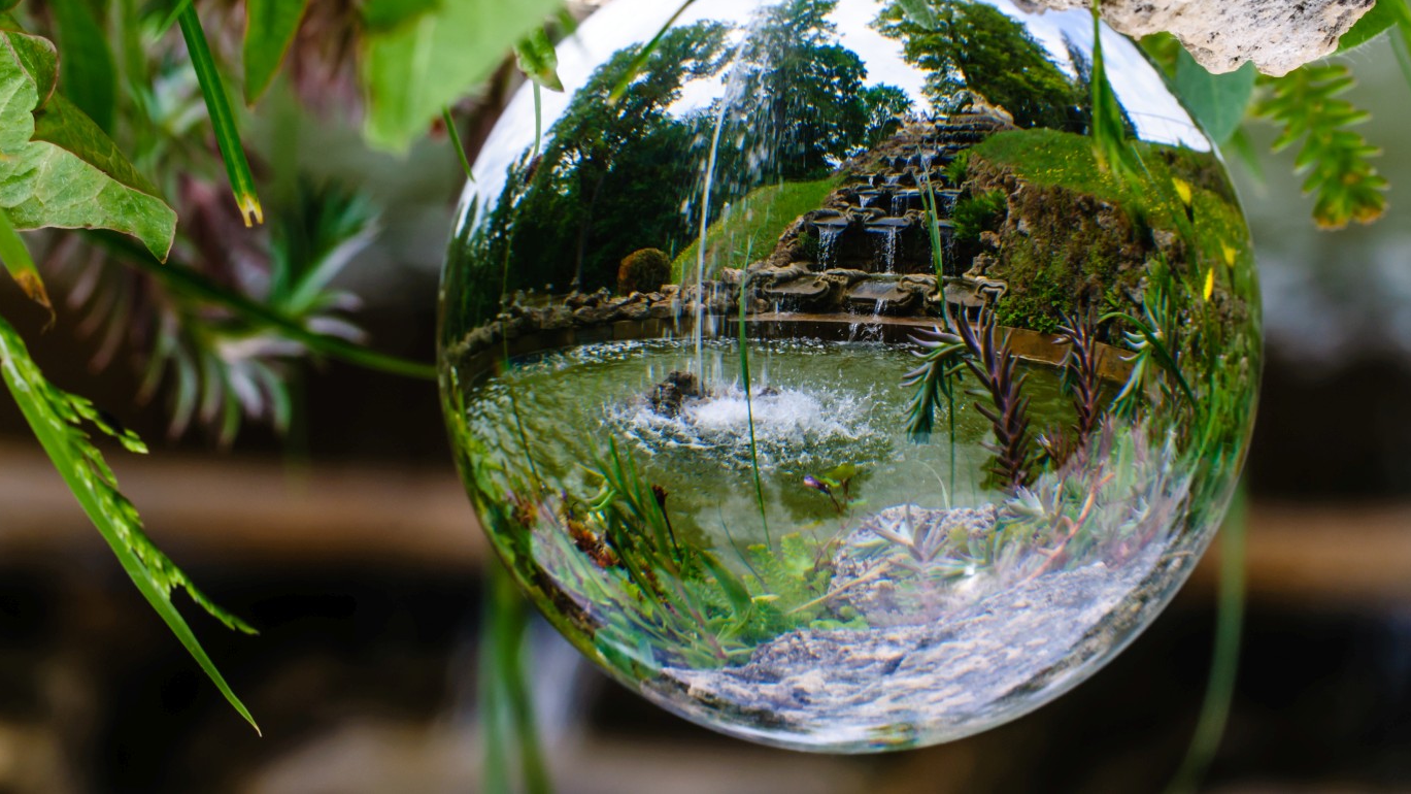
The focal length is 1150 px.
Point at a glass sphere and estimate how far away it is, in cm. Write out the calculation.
Location: (850, 346)
Edges: (455, 247), (1240, 445)
Apparent span = sqrt((1240 - 455)^2 + (445 - 247)^2) = 810 px
Physical span: about 6.9 cm
Distance from the camera = focal length * physical span / apparent span = 1150 * 6.9 / 810 = 9.8 cm
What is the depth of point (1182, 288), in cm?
9.9
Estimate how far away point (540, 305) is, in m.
0.101
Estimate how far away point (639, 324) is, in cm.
9.6
